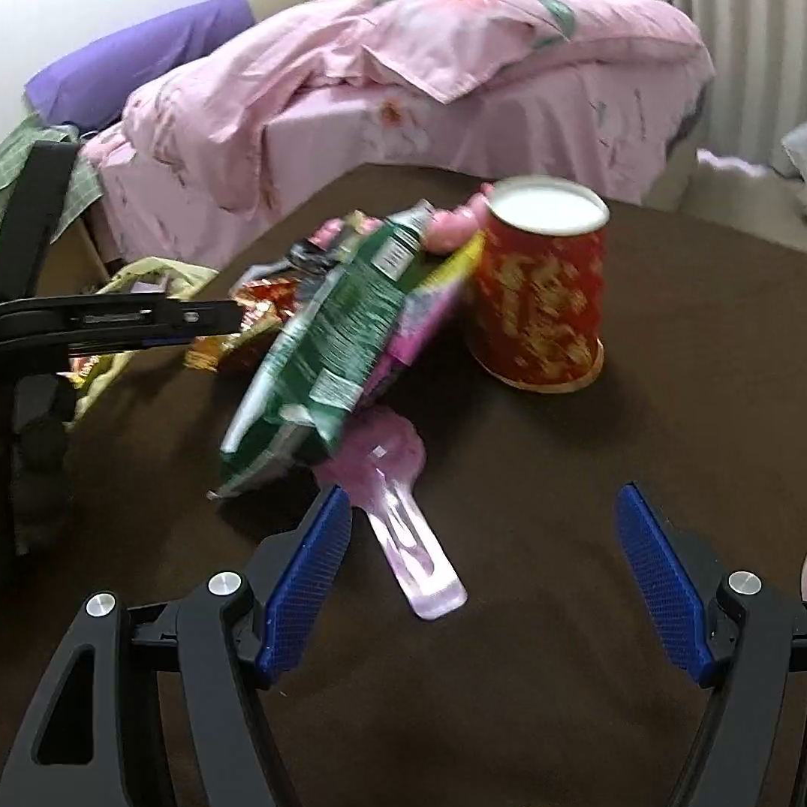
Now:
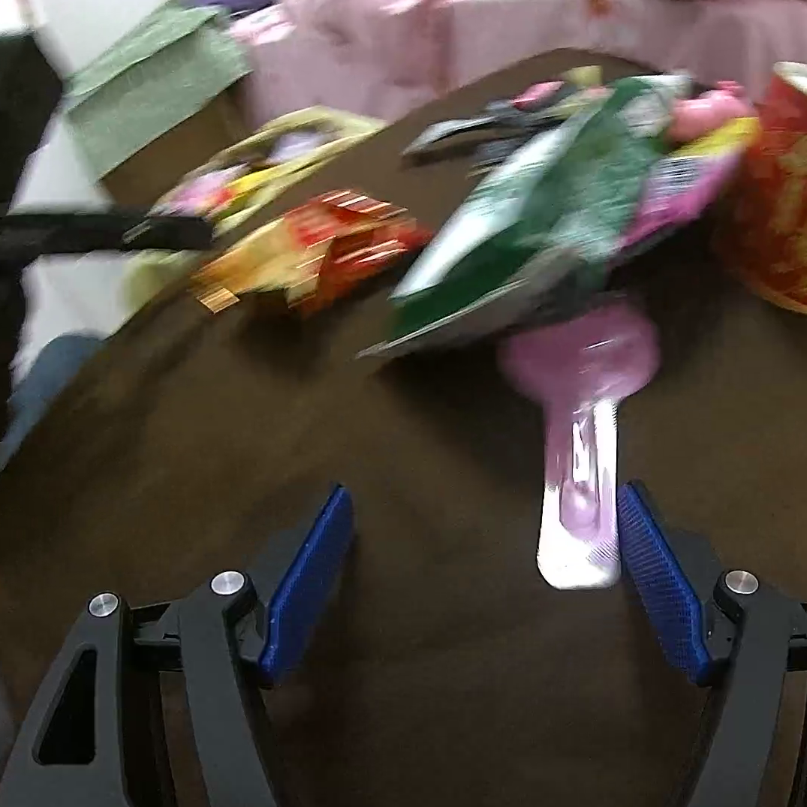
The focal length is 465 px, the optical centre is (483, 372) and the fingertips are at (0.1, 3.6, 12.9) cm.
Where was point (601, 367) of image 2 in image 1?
[387, 469]
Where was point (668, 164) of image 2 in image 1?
[411, 299]
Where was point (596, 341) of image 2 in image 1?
[375, 452]
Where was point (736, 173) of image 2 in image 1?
[463, 298]
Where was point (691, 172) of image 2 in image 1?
[424, 308]
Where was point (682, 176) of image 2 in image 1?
[416, 313]
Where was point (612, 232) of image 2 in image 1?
[353, 384]
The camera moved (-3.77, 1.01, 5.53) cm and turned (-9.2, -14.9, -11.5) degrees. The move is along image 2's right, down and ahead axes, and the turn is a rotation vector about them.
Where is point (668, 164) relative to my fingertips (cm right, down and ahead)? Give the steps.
Same point in image 1: (411, 299)
Lens distortion: too large to triangulate
Estimated depth ~ 15.5 cm
Right of the camera ~ 7.1 cm
Down from the camera ~ -8.0 cm
Offset = (right, down, depth) - fingertips = (7.1, -8.0, 15.5) - (0.1, 3.6, 12.9) = (7.0, -11.6, 2.6) cm
If I closed now, would that point be between the fingertips? no
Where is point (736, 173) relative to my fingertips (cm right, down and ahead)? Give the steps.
Same point in image 1: (463, 298)
Lens distortion: too large to triangulate
Estimated depth ~ 14.9 cm
Right of the camera ~ 9.8 cm
Down from the camera ~ -7.7 cm
Offset = (right, down, depth) - fingertips = (9.8, -7.7, 14.9) - (0.1, 3.6, 12.9) = (9.7, -11.3, 2.0) cm
If I closed now, would that point be between the fingertips? no
